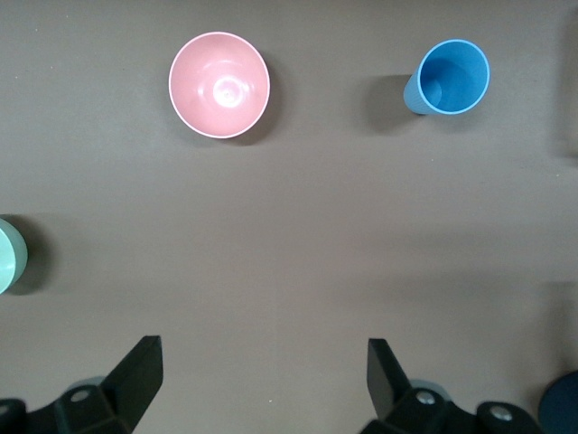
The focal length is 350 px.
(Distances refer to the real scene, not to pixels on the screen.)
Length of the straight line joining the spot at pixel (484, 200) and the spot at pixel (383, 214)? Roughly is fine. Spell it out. fifteen centimetres
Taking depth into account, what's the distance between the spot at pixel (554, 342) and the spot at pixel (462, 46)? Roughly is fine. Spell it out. forty-eight centimetres
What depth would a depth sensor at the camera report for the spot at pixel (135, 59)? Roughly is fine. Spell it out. fifty-one centimetres
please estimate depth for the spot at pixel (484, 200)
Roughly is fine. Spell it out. fifty-two centimetres
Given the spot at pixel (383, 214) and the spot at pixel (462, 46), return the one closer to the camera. the spot at pixel (462, 46)
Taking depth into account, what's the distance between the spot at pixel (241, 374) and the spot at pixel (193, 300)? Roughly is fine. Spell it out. fifteen centimetres
